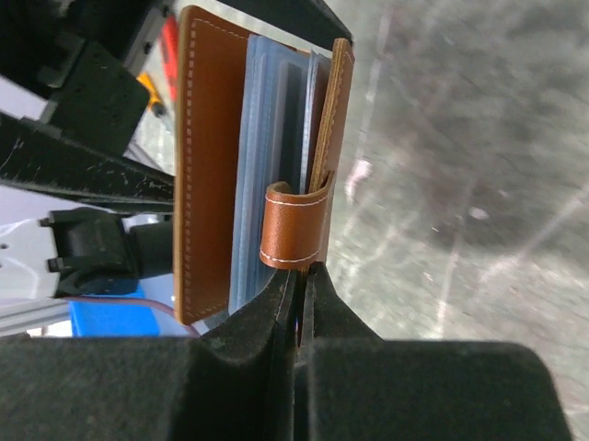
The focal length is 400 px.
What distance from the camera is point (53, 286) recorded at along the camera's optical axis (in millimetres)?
384

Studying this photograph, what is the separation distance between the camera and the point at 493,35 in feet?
0.536

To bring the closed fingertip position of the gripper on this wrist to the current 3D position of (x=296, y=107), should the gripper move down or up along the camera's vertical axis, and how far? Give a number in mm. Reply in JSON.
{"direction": "up", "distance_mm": 53}

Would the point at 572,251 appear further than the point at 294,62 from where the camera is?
Yes

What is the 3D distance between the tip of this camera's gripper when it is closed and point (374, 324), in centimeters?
12.1

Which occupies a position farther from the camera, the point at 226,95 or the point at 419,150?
the point at 419,150

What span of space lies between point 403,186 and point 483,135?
0.053 m

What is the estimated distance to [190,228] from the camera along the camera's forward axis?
133 millimetres

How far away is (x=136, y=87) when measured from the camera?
18.1 cm

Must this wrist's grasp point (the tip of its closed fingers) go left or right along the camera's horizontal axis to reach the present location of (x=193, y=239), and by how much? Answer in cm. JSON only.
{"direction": "left", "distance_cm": 3.7}

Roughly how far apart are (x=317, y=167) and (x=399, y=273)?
12.8cm

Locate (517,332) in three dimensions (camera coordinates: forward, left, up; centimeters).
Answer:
(17.2, -10.0, -5.0)

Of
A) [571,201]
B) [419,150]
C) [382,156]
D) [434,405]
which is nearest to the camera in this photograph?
[434,405]

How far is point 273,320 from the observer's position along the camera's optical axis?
88 millimetres

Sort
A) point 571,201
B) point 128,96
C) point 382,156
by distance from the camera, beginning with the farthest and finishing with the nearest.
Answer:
point 382,156
point 128,96
point 571,201

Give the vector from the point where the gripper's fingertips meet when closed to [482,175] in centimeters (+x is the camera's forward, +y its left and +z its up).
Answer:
(2.7, -8.2, 3.9)

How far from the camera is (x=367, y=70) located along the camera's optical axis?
226mm

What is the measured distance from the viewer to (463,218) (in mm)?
187

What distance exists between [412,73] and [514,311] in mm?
126

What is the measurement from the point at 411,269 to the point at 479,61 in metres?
0.111

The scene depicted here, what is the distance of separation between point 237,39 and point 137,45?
80mm

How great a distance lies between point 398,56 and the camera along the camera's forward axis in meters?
0.207

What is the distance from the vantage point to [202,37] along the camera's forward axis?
12.1 cm

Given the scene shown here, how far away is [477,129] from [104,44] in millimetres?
166

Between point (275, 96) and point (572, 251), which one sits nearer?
point (275, 96)

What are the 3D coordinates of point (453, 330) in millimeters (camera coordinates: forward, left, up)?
(200, -82, -57)

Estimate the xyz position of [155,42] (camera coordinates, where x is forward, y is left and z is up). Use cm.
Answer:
(19.4, 6.6, 8.5)
